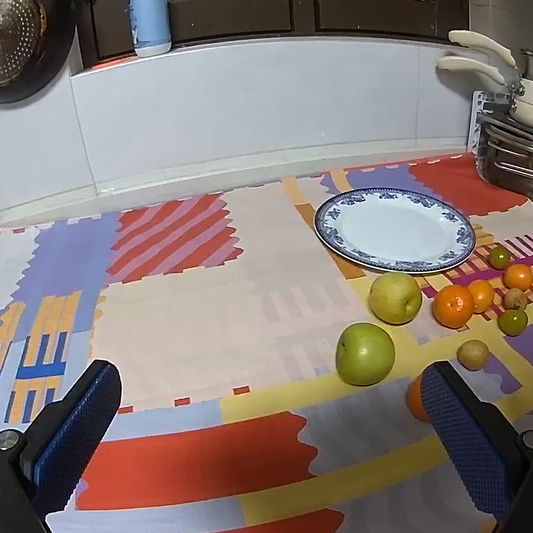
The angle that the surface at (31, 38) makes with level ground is 85 deg.
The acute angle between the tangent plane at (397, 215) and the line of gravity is 88 deg.
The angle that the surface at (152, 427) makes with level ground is 0 deg.
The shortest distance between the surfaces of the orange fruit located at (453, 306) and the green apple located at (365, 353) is 76 millimeters.
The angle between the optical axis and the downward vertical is 54 deg.
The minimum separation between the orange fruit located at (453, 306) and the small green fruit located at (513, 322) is 32 millimeters.
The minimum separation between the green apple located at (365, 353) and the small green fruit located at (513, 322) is 132 millimeters.
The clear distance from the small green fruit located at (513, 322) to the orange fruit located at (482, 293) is 19 millimeters.
